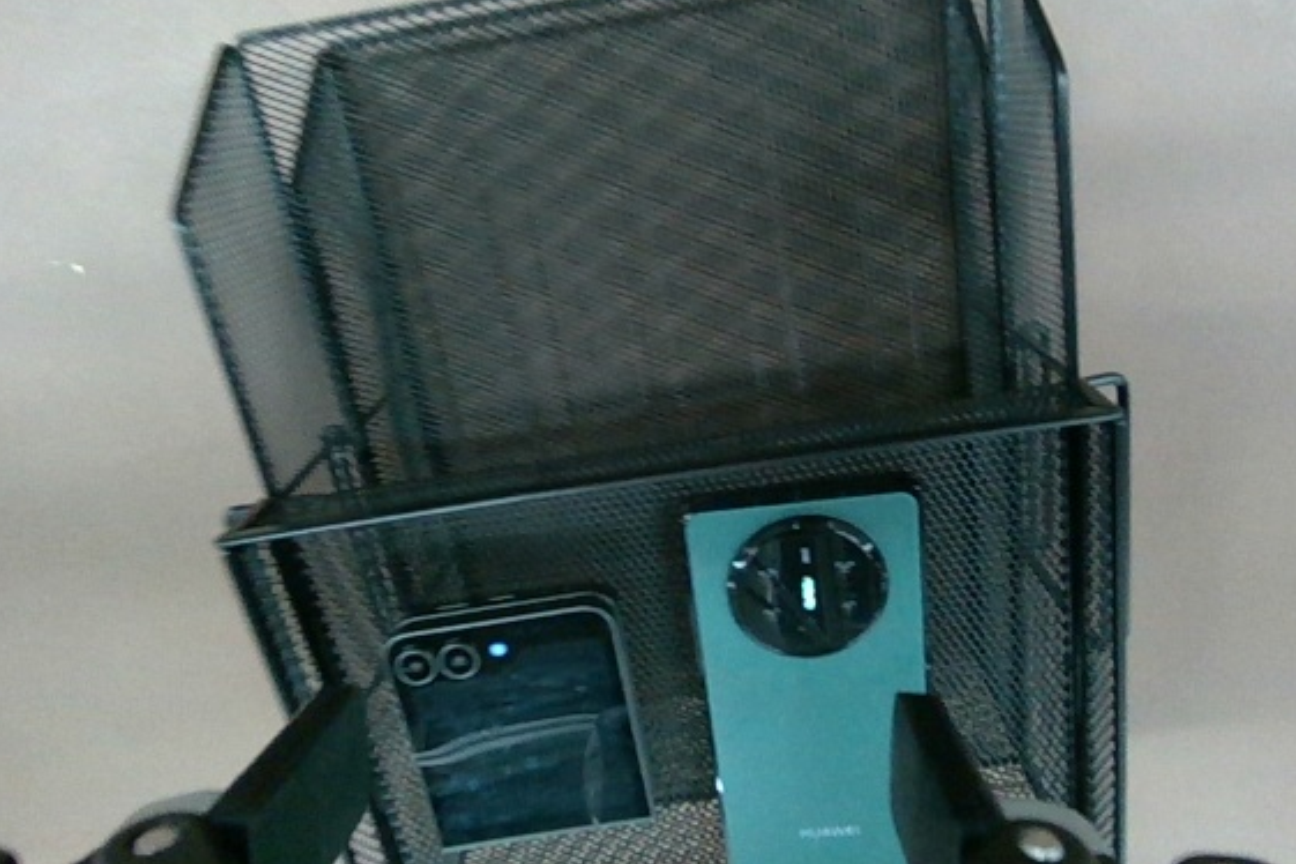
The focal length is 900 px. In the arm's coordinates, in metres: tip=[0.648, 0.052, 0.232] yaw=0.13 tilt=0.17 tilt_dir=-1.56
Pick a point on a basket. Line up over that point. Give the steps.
Basket: at (648, 181)
Spot straight below the gripper: (662, 489)
Gap right in the picture ≈ -0.009 m
Gap up in the picture ≈ 0.082 m
Picture right, in the arm's axes = (cos(yaw), sin(yaw)) = (cos(0.13), sin(0.13)) = (0.992, 0.130)
Picture up, in the arm's axes = (-sin(yaw), cos(yaw)) = (-0.130, 0.992)
Move = gap right · picture right + gap up · picture up = -0.009 · (0.992, 0.130) + 0.082 · (-0.130, 0.992) = (-0.020, 0.080) m
Target = tip + move = (0.648, 0.052) + (-0.020, 0.080) = (0.628, 0.132) m
Distance to move = √((-0.020)² + 0.080²) = 0.082 m
Lined up before moving (within 0.02 m)? 0.082 ≥ 0.02, so no
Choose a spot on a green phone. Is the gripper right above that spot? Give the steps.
Green phone: at (818, 724)
Spot straight below the gripper: (662, 489)
Gap right in the picture ≈ 0.047 m
Gap up in the picture ≈ -0.077 m
Picture right, in the arm's axes = (cos(yaw), sin(yaw)) = (cos(0.13), sin(0.13)) = (0.992, 0.130)
Picture up, in the arm's axes = (-sin(yaw), cos(yaw)) = (-0.130, 0.992)
Move = gap right · picture right + gap up · picture up = 0.047 · (0.992, 0.130) + (-0.077) · (-0.130, 0.992) = (0.057, -0.070) m
Target = tip + move = (0.648, 0.052) + (0.057, -0.070) = (0.705, -0.018) m
Distance to move = √(0.057² + (-0.070)²) = 0.090 m
Lined up (within 0.02 m)? 0.090 ≥ 0.02, so no
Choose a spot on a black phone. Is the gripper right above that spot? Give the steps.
Black phone: at (518, 724)
Spot straight below the gripper: (662, 489)
Gap right in the picture ≈ -0.046 m
Gap up in the picture ≈ -0.075 m
Picture right, in the arm's axes = (cos(yaw), sin(yaw)) = (cos(0.13), sin(0.13)) = (0.992, 0.130)
Picture up, in the arm's axes = (-sin(yaw), cos(yaw)) = (-0.130, 0.992)
Move = gap right · picture right + gap up · picture up = -0.046 · (0.992, 0.130) + (-0.075) · (-0.130, 0.992) = (-0.036, -0.080) m
Target = tip + move = (0.648, 0.052) + (-0.036, -0.080) = (0.612, -0.028) m
Distance to move = √((-0.036)² + (-0.080)²) = 0.088 m
Lined up (within 0.02 m)? 0.088 ≥ 0.02, so no
